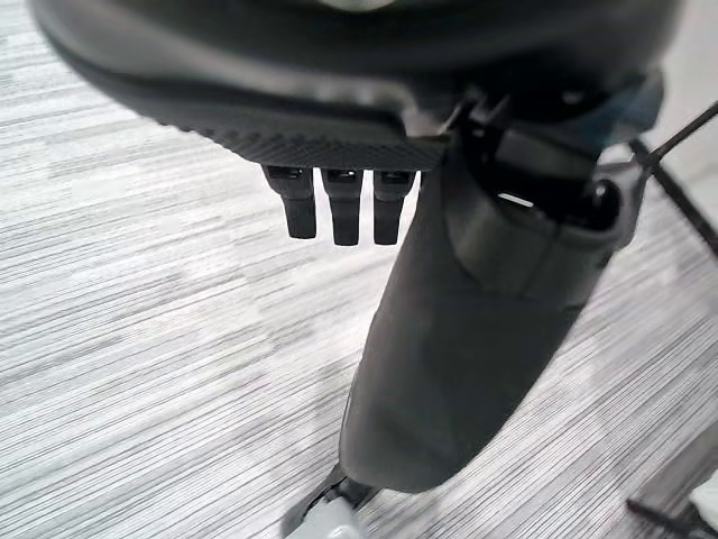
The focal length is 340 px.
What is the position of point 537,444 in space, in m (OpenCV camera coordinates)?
(0.300, 0.298, 0.629)

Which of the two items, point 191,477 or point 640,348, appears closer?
point 191,477

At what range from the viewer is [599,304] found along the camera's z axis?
2.602 feet

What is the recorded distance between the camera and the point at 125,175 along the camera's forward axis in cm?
57.7

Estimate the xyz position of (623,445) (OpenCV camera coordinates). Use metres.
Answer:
(0.497, 0.325, 0.681)

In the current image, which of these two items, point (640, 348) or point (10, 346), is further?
point (640, 348)

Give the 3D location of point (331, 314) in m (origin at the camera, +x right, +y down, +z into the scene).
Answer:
(-0.077, 0.057, 0.595)

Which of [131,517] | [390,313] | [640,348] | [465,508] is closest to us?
[390,313]

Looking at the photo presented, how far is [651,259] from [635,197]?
1105mm

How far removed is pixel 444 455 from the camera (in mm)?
102

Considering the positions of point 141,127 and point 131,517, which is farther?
point 141,127

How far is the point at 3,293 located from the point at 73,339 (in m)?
0.121

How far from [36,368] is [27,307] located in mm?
92

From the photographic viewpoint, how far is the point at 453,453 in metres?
0.101

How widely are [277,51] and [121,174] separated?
689 millimetres

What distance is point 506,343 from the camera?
7.8 cm

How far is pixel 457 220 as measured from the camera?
6.8cm

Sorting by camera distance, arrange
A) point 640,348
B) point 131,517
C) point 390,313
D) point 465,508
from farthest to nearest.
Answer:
1. point 640,348
2. point 465,508
3. point 131,517
4. point 390,313

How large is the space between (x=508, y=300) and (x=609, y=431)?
80.9cm

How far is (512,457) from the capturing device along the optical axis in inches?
24.05

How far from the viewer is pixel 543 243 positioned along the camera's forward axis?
64mm

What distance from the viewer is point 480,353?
0.265 ft

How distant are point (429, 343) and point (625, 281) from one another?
38.71 inches
